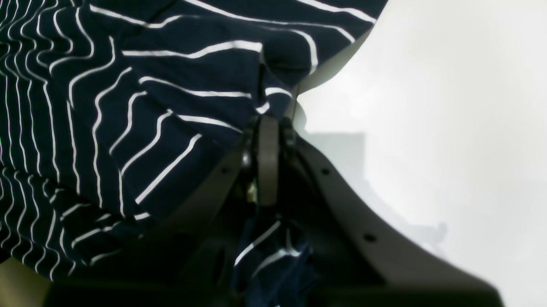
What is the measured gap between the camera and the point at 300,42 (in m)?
0.132

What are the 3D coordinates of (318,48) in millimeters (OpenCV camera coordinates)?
(25, -59, 132)

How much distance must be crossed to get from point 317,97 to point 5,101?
307 mm

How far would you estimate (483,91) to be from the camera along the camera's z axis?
145 mm

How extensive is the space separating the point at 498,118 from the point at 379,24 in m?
0.097

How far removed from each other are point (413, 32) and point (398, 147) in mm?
74

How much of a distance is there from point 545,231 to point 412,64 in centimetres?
14.5

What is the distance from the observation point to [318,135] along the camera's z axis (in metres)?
0.174

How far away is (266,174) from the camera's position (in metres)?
0.091

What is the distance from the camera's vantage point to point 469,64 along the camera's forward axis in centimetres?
14.3

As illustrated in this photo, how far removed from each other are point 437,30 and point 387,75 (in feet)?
0.121

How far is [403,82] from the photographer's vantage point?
0.154 m

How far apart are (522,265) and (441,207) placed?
70mm

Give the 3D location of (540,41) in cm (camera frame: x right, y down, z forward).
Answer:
(15.5, -6.5, 13.2)

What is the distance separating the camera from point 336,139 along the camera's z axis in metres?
0.172

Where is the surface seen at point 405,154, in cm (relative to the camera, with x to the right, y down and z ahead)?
(9.2, 0.1, 16.4)

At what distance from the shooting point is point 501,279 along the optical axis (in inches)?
6.59

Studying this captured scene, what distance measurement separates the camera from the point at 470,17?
13.8 centimetres
